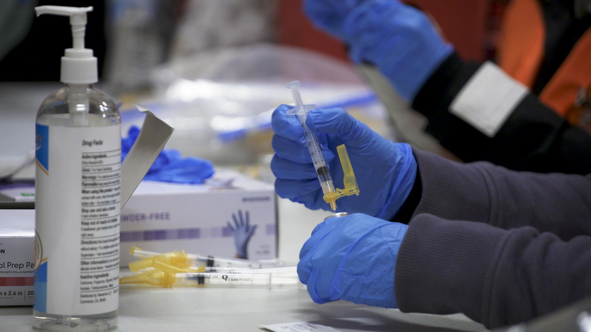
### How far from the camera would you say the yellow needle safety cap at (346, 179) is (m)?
Roughly 0.732 metres.

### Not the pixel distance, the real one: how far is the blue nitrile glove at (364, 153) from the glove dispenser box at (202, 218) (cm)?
Just about 16.9 centimetres.

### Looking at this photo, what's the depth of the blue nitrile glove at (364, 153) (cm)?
About 76.6 centimetres from the camera.

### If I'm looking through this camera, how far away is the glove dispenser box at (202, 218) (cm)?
Looks like 81.8 centimetres.

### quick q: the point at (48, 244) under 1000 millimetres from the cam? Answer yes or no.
yes

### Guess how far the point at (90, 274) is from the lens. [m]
That's 0.611 metres.

